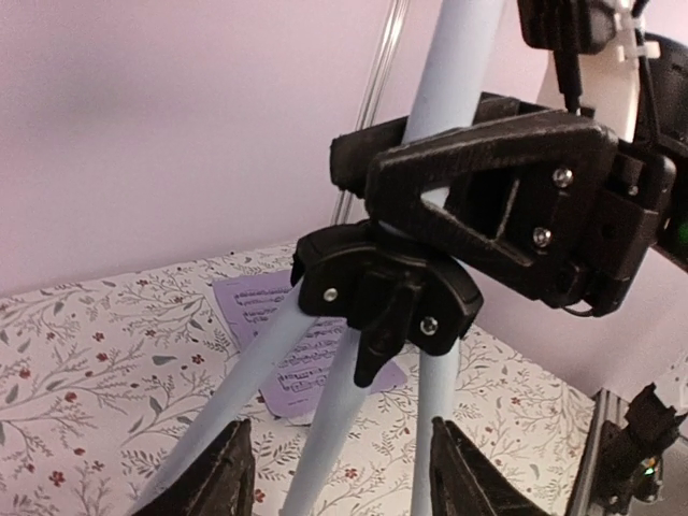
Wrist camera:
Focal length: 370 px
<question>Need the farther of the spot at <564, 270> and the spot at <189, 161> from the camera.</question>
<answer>spot at <189, 161></answer>
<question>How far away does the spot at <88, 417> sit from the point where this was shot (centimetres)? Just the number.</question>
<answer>30.0</answer>
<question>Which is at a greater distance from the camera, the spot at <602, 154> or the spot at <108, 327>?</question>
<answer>spot at <108, 327></answer>
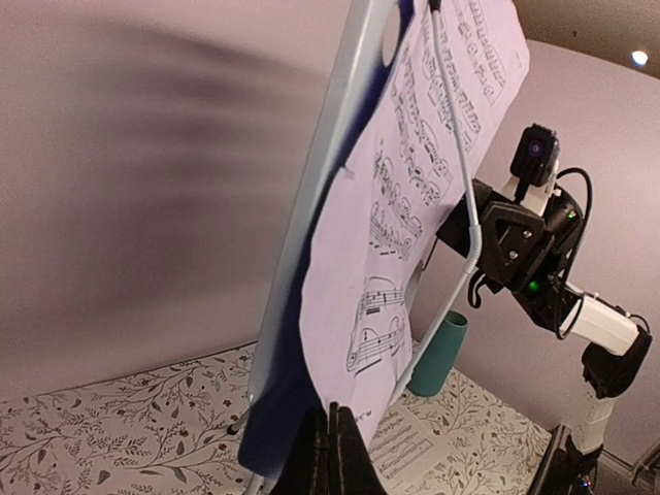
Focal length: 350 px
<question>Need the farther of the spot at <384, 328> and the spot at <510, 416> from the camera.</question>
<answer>spot at <510, 416></answer>
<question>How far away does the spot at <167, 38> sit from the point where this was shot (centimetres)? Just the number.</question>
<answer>42.4</answer>
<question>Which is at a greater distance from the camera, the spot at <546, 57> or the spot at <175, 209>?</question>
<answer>spot at <546, 57></answer>
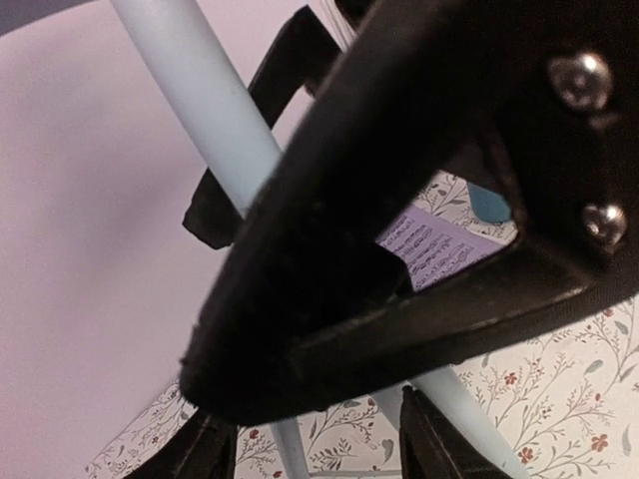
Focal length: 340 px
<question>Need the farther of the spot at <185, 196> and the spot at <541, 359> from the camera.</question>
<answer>spot at <185, 196></answer>
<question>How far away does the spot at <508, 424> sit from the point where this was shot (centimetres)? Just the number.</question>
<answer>26.2</answer>
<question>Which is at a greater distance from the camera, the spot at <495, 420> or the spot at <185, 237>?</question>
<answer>spot at <185, 237></answer>
